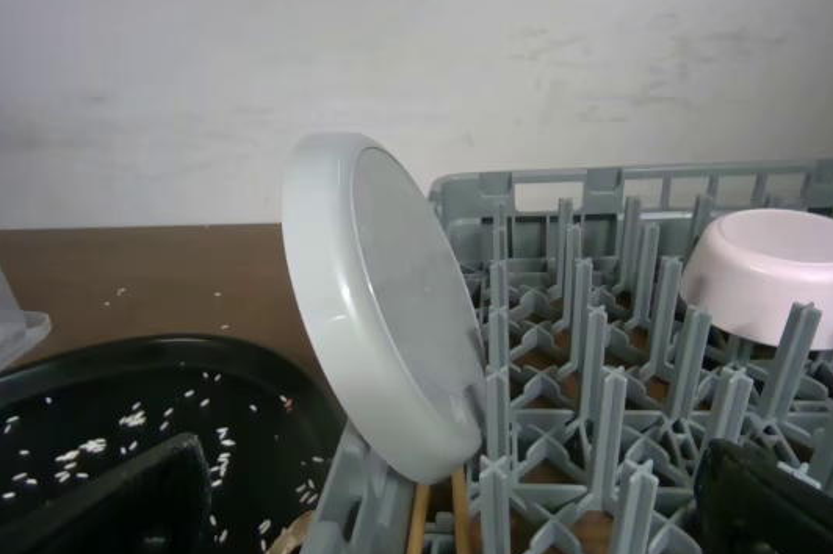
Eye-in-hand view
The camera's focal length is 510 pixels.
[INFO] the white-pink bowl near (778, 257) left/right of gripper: right
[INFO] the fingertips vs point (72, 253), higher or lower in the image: lower
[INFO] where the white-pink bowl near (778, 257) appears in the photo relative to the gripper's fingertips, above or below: above
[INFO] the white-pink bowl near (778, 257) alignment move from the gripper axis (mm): right by 198 / down by 43
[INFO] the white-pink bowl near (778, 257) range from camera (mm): 300
